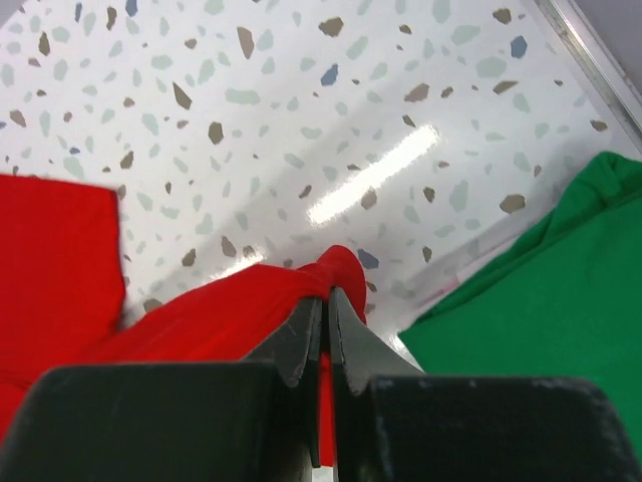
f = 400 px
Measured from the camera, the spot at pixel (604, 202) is 25.5 cm away.
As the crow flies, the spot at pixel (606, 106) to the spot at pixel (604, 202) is 9.1 cm.
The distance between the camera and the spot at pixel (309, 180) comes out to 33.6 cm.
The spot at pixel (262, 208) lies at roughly 34.6 cm from the camera.
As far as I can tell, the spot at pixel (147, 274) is 37.2 cm from the camera.
